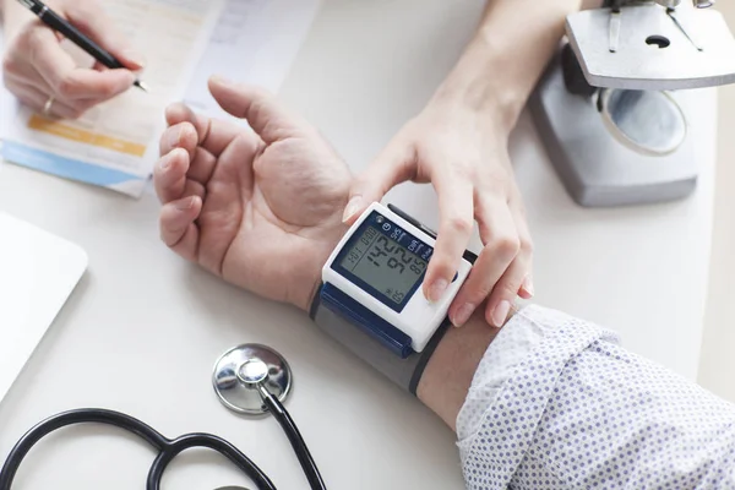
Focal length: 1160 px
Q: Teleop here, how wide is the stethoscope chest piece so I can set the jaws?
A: I'd put it at 1.8 inches.
